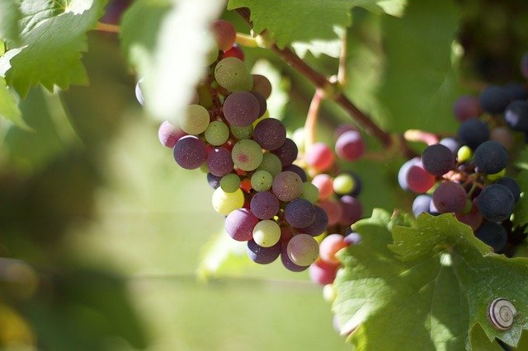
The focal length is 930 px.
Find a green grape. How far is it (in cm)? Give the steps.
Pixel: (233, 75)
Edges: (217, 63), (251, 87)
Apparent span = √((251 − 217)² + (87 − 63)²) = 42 px
True span ≈ 1.6 cm
Distance from the camera = focal length × true span / apparent span = 930 × 1.6 / 42 = 35.4 cm
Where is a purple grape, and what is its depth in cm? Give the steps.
Pixel: (241, 109)
Edges: (223, 110), (259, 106)
Apparent span = √((259 − 223)² + (110 − 106)²) = 36 px
True span ≈ 1.3 cm
Distance from the camera = focal length × true span / apparent span = 930 × 1.3 / 36 = 33.6 cm
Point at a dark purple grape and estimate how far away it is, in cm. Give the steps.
Pixel: (496, 203)
Edges: (492, 184), (501, 221)
Apparent span = √((501 − 492)² + (221 − 184)²) = 38 px
True span ≈ 1.5 cm
Distance from the camera = focal length × true span / apparent span = 930 × 1.5 / 38 = 36.7 cm
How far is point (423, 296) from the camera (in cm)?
37.4
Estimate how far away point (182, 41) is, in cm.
32.6
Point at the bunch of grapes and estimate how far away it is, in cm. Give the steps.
Pixel: (262, 163)
Edges: (200, 84), (334, 274)
Apparent span = √((334 − 200)² + (274 − 84)²) = 232 px
True span ≈ 9.0 cm
Distance from the camera = focal length × true span / apparent span = 930 × 9.0 / 232 = 36.1 cm
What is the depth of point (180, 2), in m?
0.340
